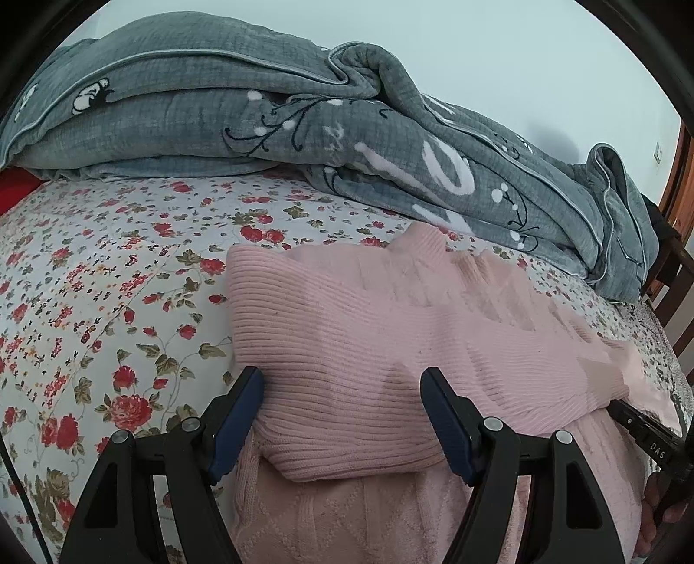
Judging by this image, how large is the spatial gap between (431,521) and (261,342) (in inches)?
4.52

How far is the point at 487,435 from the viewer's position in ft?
0.218

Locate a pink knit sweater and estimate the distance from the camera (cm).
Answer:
(390, 347), 13.8 cm

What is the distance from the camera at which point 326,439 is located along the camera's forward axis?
9.7cm

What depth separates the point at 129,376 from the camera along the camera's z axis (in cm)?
9.9

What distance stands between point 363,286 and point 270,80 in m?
0.282

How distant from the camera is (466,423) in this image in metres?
0.074

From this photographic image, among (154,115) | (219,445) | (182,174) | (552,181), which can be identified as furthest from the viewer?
(552,181)

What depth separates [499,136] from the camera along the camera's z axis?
15.11 inches

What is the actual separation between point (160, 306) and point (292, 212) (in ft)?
0.581

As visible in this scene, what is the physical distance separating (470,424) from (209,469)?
0.265 feet

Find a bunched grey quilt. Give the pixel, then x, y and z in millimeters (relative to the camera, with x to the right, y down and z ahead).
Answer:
[303, 122], at (-46, -211, 260)

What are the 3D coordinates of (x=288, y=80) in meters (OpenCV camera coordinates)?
(-0.067, -0.274, 0.241)

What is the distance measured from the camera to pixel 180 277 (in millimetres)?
159

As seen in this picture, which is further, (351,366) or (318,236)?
(318,236)

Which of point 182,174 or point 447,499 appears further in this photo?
point 182,174

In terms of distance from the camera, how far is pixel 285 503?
8.3 centimetres

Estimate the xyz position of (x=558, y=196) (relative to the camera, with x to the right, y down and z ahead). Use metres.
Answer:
(0.365, -0.178, 0.315)

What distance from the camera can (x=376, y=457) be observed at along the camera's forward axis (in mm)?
94

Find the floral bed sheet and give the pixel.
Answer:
[108,281]
